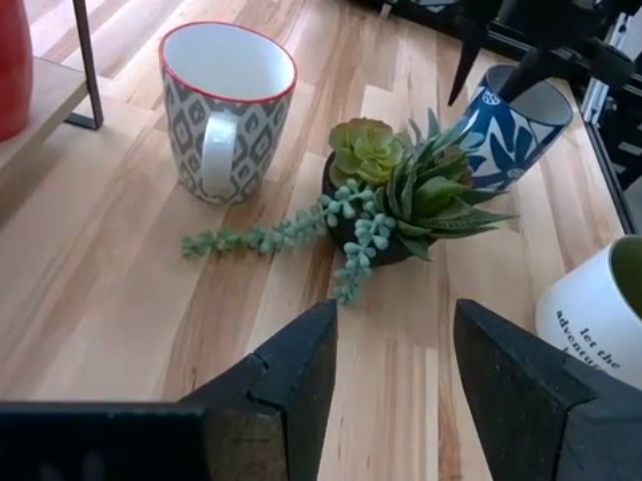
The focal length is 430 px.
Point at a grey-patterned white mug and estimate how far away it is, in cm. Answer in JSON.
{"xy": [228, 68], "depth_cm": 30.6}
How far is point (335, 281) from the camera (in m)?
0.324
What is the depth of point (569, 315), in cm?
31.2
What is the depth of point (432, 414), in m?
0.285
